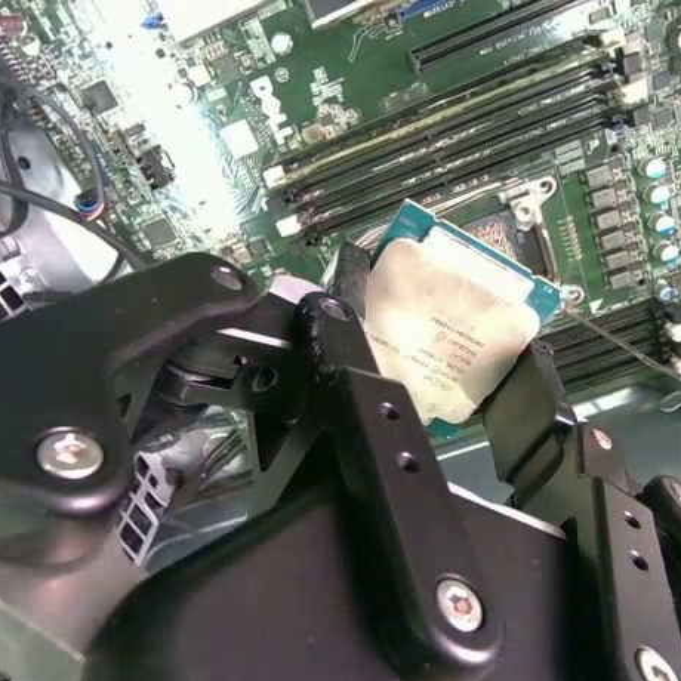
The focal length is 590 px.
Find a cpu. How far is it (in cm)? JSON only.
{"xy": [452, 327], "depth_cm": 14.2}
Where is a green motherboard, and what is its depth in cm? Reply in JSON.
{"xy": [314, 67], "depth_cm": 23.5}
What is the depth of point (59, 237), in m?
0.281
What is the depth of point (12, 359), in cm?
6.7
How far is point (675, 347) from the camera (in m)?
0.285
